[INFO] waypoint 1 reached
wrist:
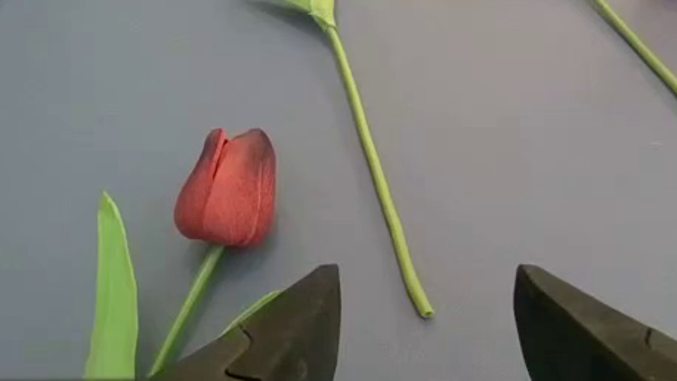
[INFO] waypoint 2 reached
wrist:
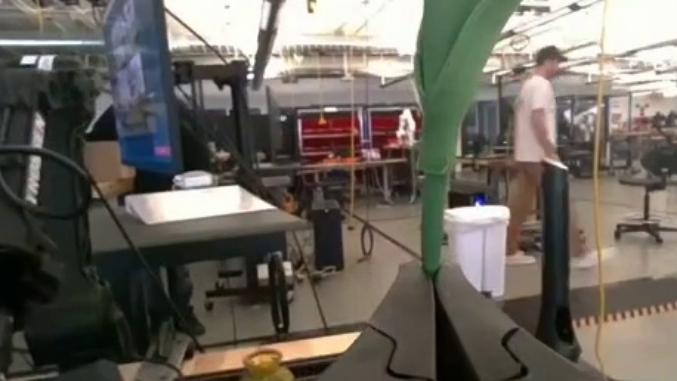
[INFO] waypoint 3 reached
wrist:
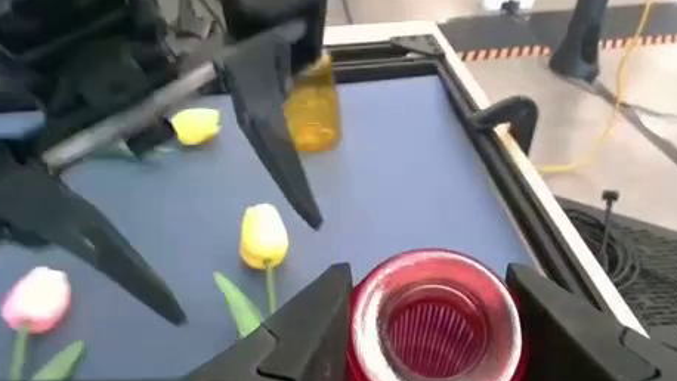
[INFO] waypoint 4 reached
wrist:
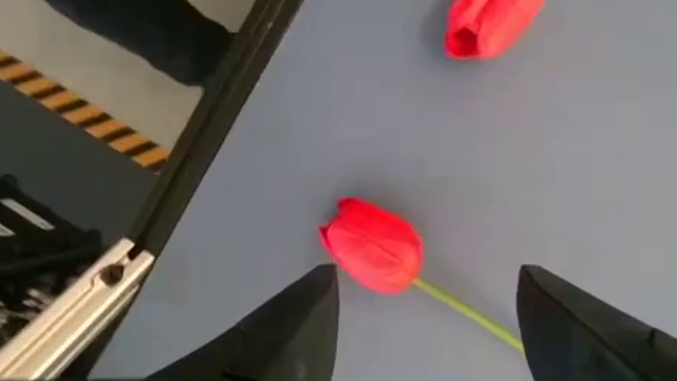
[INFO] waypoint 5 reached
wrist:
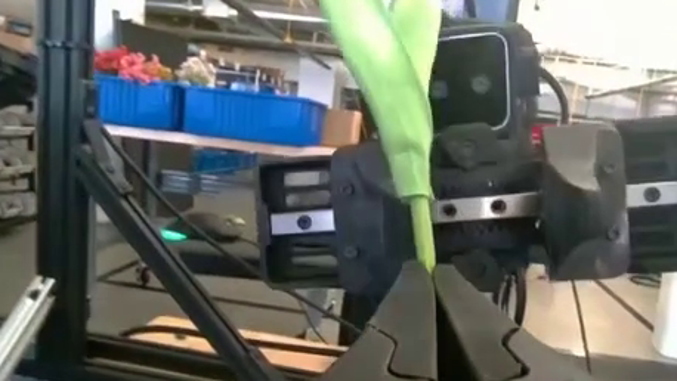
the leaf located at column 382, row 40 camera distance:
12.0 centimeters
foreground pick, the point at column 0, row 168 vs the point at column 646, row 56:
the point at column 0, row 168
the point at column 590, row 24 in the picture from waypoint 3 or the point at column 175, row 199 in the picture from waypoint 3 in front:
the point at column 175, row 199 in the picture from waypoint 3
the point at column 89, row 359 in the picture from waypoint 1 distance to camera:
16.4 centimeters
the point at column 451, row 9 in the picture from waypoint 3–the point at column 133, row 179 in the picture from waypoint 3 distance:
302.5 centimeters
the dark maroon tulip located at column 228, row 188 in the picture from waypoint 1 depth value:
17.4 centimeters
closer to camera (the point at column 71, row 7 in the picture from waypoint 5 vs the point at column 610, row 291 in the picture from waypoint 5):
the point at column 71, row 7 in the picture from waypoint 5
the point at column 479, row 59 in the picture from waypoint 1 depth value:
24.6 centimeters
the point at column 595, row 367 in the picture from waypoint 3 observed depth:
6.3 centimeters
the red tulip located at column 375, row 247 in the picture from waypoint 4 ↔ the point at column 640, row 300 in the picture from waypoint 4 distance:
12.8 centimeters
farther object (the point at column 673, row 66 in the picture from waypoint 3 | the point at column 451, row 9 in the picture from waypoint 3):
the point at column 451, row 9 in the picture from waypoint 3
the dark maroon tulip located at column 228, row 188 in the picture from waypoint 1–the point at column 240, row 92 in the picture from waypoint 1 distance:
10.2 centimeters
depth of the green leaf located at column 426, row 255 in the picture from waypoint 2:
10.3 centimeters
